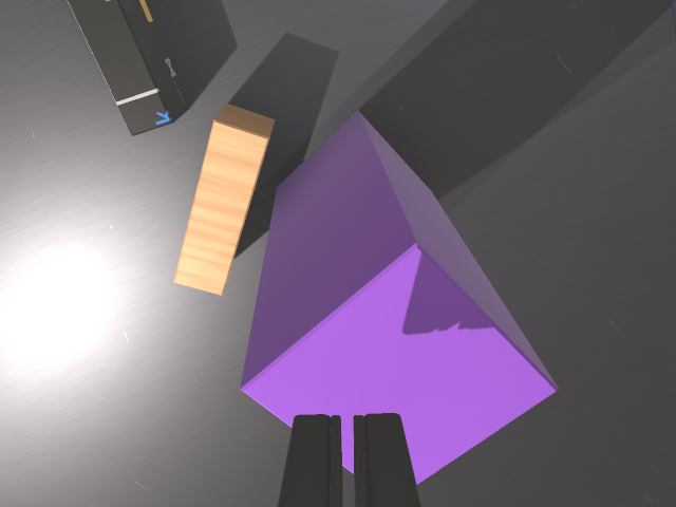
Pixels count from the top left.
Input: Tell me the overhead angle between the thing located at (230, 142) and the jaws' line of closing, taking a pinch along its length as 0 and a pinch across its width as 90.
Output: Approx. 69 degrees.
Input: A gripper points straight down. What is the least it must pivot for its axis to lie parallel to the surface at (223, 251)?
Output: Approx. 90 degrees.
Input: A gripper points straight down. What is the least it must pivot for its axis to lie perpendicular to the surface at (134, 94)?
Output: Approx. 0 degrees.
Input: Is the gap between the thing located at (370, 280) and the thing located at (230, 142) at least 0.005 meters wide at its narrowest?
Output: Yes.
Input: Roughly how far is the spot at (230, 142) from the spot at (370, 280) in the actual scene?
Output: Approx. 0.136 meters.
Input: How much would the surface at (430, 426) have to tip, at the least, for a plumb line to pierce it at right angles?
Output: Approx. 0 degrees.
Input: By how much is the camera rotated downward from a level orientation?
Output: Approx. 65 degrees.
